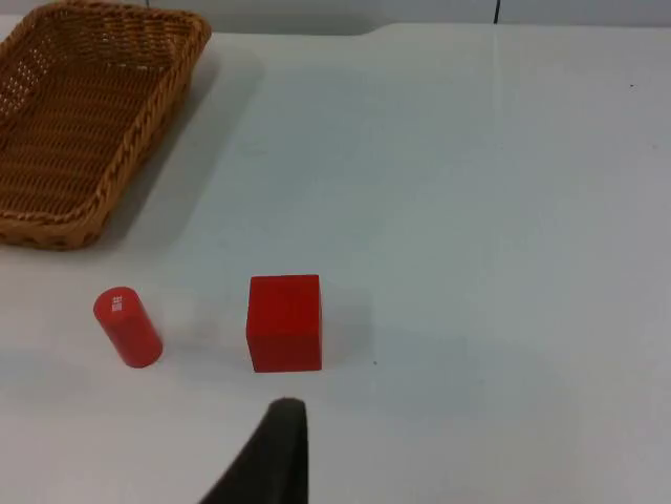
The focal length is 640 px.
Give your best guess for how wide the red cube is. 0.048 meters
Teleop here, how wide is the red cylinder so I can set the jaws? 0.027 meters
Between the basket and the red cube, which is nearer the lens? the red cube
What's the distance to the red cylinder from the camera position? 0.412 meters
